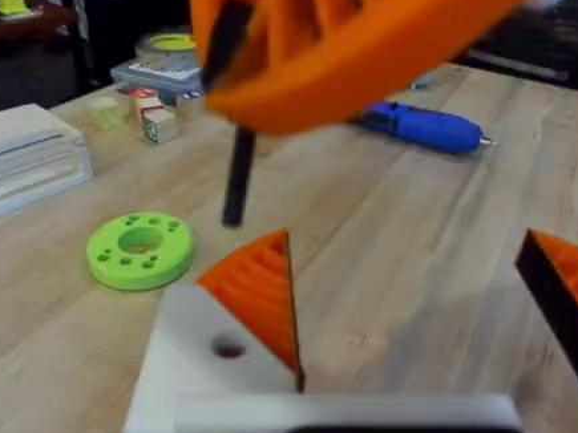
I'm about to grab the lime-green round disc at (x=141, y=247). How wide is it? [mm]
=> Roughly 87 millimetres.
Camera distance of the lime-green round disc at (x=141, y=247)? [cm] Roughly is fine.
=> Roughly 44 centimetres.
